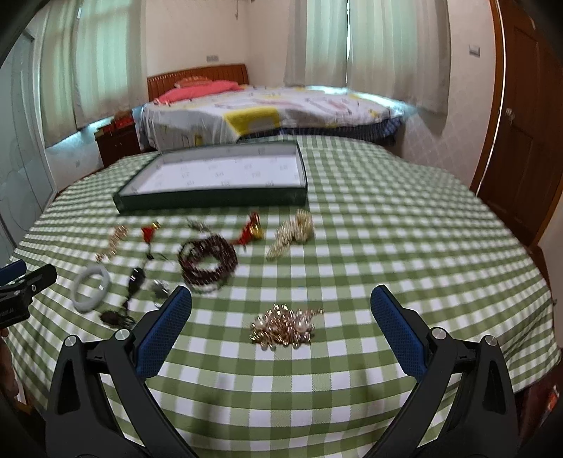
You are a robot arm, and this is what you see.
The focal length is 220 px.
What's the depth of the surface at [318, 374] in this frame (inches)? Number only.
5.3
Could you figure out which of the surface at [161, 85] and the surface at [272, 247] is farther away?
surface at [161, 85]
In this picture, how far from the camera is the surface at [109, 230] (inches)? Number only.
10.7
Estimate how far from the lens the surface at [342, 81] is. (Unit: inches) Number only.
61.5
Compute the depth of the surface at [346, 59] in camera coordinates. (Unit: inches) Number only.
55.9
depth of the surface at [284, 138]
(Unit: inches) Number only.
24.5
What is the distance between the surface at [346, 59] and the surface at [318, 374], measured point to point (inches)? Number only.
82.9
